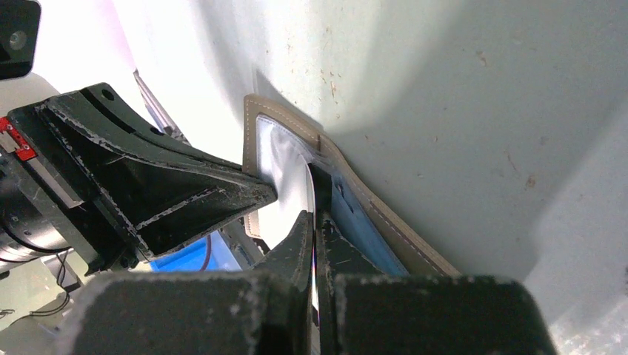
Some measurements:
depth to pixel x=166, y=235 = 19.3 centimeters
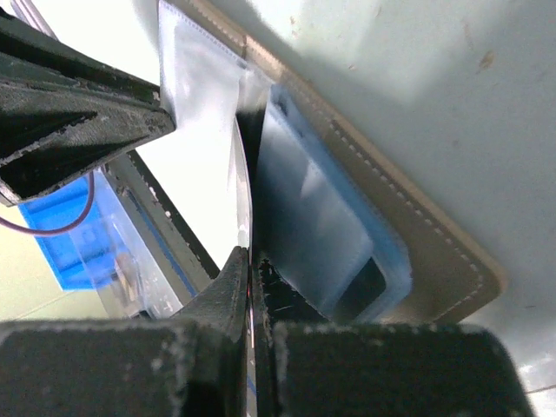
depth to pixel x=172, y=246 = 32.1 centimeters
